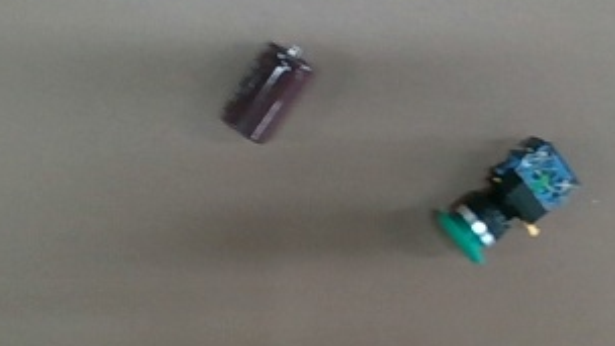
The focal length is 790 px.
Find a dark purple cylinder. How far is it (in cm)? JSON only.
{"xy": [278, 73], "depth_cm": 42.6}
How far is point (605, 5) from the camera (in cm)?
45.8
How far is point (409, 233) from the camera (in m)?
0.477
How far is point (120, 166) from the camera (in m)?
0.450
